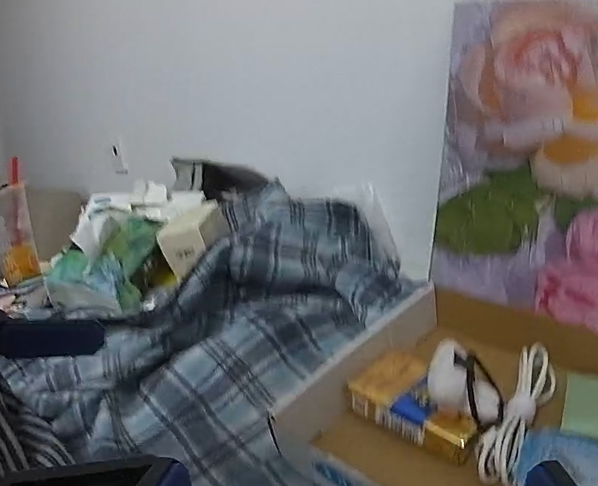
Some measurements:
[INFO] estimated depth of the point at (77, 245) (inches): 18.2
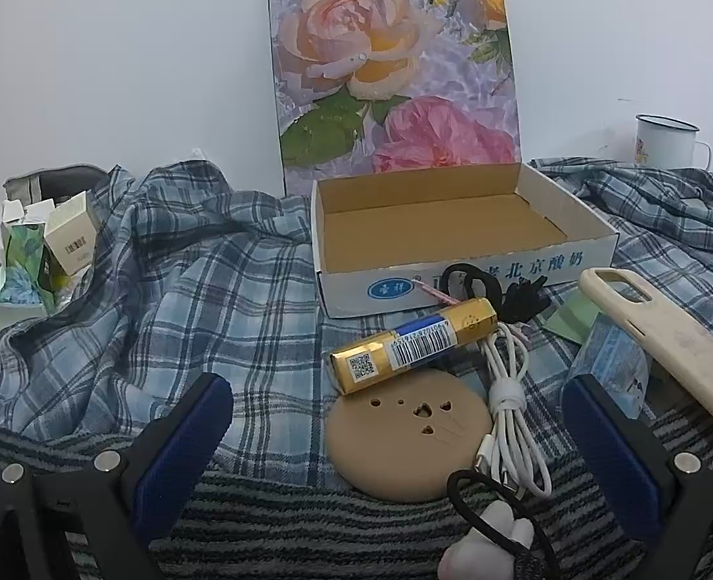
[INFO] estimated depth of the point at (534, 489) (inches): 5.3
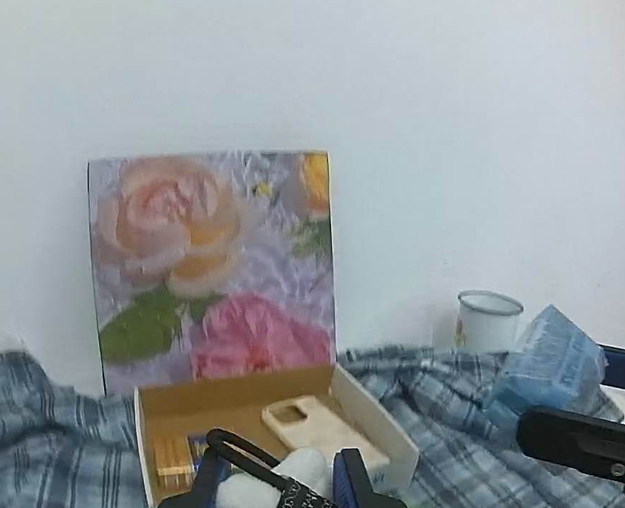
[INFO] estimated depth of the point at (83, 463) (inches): 13.7
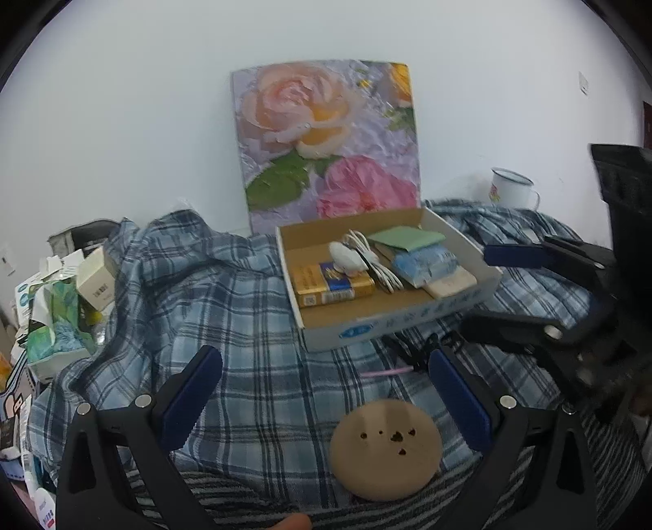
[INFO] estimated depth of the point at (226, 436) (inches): 6.4
